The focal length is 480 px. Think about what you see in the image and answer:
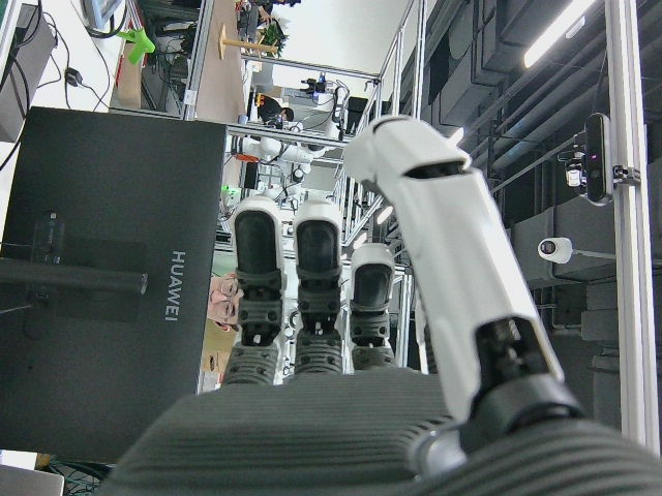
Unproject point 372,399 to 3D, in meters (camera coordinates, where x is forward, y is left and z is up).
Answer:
(0.115, -0.010, -0.035)

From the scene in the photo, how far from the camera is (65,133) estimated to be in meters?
0.761

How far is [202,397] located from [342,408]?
0.185ft

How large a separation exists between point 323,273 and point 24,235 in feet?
2.344

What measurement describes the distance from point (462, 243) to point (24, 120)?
0.916 m

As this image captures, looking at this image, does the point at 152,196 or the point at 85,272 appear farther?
the point at 152,196

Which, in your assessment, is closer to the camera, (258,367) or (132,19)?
(258,367)

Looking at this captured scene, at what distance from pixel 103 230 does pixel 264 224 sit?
0.647 meters

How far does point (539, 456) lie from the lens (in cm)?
7.6

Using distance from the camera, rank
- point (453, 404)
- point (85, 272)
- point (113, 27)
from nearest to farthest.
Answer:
point (453, 404), point (85, 272), point (113, 27)

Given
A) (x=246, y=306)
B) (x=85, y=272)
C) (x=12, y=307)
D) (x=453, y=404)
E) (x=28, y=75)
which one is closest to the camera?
(x=453, y=404)

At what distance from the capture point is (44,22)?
0.829 meters

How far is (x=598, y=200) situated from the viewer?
606mm

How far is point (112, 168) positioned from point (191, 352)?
0.315m

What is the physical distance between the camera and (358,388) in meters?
0.126

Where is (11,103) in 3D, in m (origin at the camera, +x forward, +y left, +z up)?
(0.768, 0.516, 0.238)

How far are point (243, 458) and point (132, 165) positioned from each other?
72.8cm

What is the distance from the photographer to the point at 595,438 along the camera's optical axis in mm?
77

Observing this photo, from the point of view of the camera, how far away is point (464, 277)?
102mm

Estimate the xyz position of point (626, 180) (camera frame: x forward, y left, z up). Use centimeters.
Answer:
(64.7, -39.7, 9.6)

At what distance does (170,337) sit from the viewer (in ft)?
2.387

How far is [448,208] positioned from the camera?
0.112 meters

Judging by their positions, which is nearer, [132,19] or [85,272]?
[85,272]
